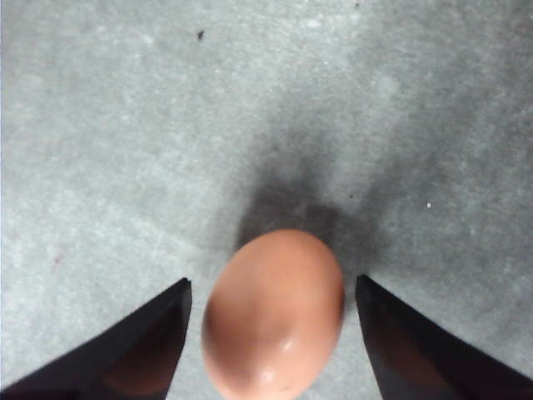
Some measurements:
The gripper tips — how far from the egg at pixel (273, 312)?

1.8 cm

